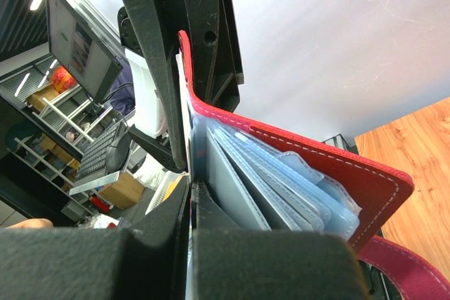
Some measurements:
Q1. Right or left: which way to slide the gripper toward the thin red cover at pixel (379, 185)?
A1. right

